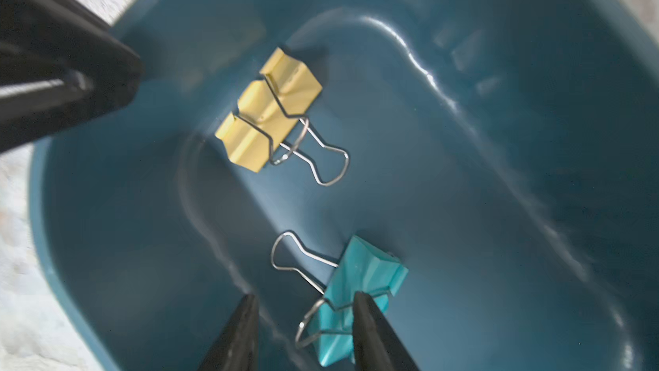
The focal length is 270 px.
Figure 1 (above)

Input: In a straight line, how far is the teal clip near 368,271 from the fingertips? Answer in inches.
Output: around 1.5 inches
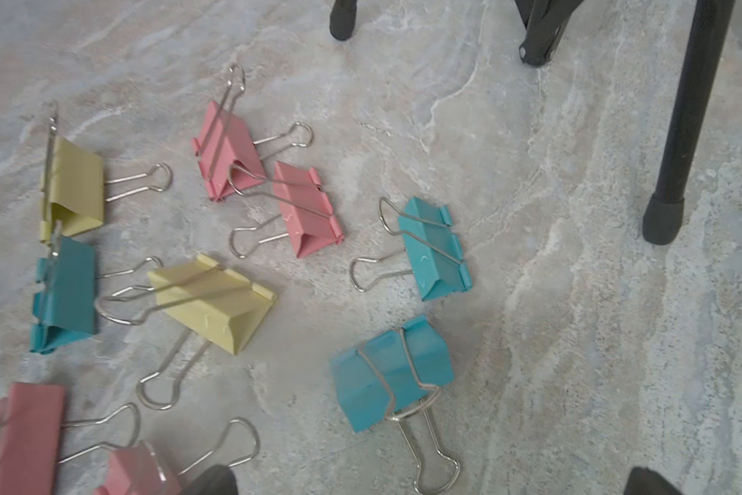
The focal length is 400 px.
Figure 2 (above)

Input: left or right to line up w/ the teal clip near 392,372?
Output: left
